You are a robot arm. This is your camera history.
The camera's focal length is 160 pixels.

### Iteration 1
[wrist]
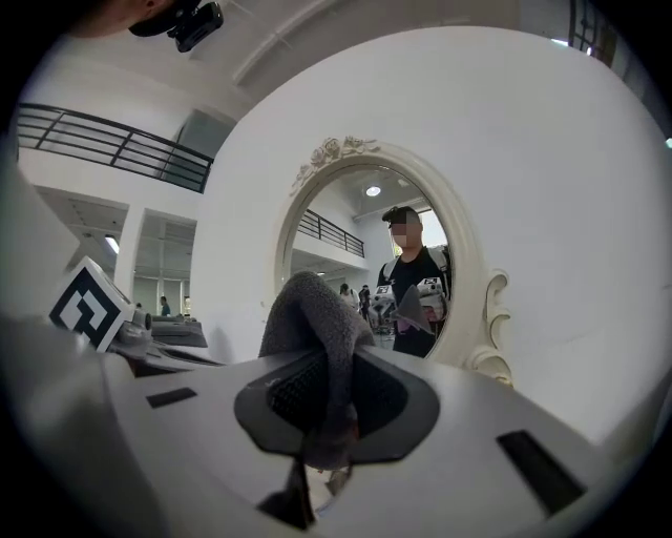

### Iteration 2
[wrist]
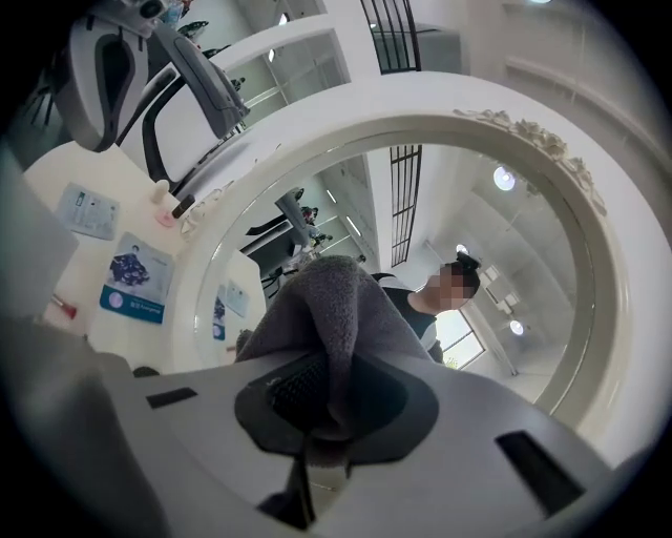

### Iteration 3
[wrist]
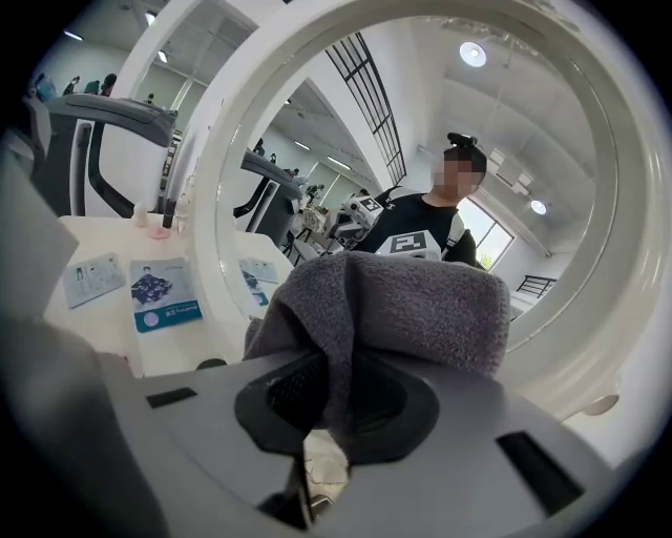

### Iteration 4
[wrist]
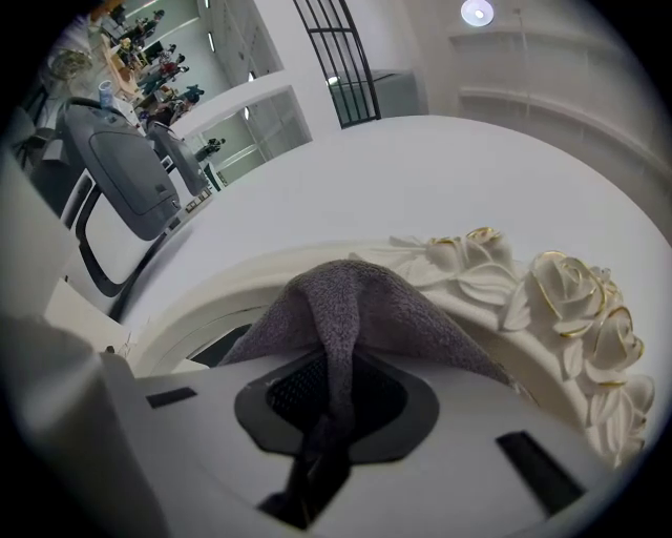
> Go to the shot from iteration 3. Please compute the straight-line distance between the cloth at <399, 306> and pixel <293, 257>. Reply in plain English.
approx 2054mm
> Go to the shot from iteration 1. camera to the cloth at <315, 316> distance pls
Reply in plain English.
It's about 96mm away.
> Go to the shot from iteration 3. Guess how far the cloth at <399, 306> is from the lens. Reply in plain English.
Close to 91mm.
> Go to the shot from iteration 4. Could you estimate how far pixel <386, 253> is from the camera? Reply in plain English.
Maybe 110mm.
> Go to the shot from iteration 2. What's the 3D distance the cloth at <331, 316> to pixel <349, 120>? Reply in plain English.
That's roughly 368mm.
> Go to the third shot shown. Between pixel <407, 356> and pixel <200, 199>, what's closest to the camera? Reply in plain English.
Pixel <407, 356> is closest.
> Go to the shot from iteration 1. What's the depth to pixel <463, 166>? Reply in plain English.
I'd estimate 223mm.
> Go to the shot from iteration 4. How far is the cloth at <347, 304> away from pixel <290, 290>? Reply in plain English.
About 39mm.
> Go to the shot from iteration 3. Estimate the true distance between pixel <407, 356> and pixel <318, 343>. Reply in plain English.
About 53mm, straight-line.
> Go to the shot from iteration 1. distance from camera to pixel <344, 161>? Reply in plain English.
Depth: 391mm.
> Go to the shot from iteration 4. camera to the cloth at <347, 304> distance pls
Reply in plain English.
98mm.
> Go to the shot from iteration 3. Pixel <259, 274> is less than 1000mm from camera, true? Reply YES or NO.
YES
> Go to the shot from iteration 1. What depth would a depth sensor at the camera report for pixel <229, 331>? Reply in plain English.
702mm.
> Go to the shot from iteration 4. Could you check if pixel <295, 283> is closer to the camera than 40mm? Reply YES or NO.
NO
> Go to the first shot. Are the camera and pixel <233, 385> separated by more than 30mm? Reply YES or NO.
YES
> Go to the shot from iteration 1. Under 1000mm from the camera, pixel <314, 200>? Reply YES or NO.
YES
